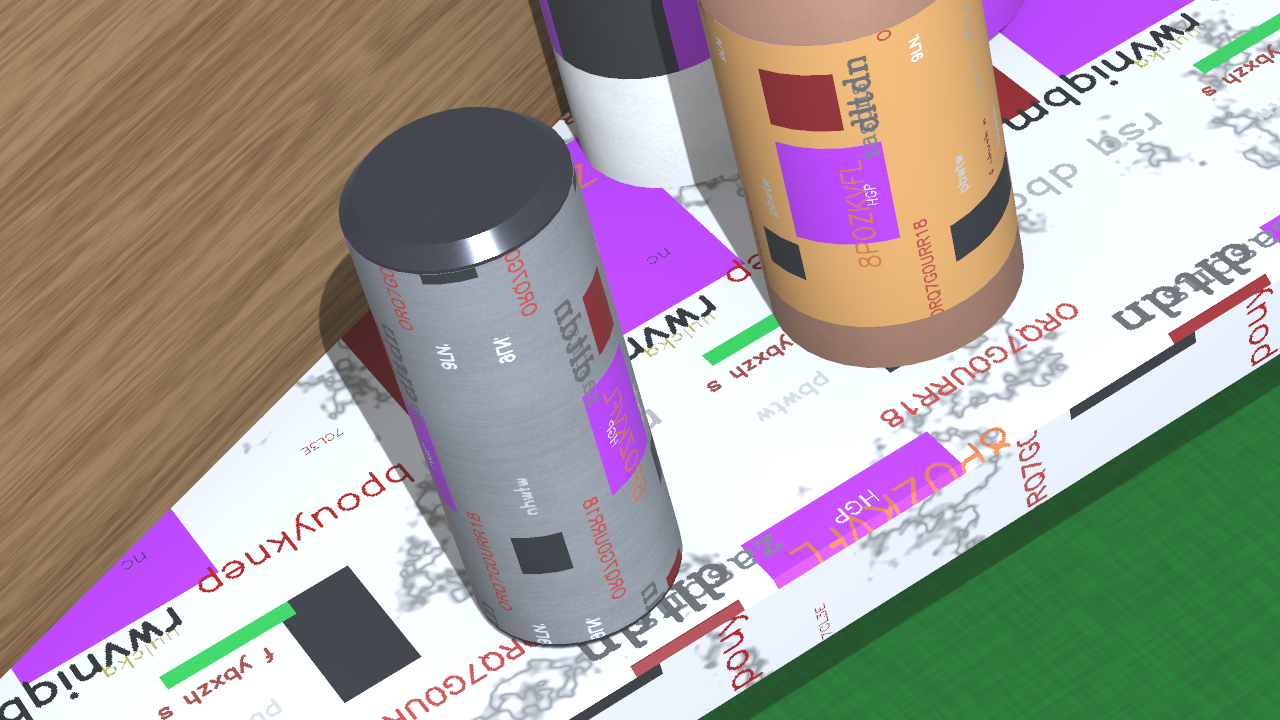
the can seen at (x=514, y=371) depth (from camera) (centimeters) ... 70
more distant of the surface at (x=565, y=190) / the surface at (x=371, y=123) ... surface at (x=371, y=123)
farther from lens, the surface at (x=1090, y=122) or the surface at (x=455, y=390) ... surface at (x=1090, y=122)
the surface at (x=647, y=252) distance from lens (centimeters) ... 87
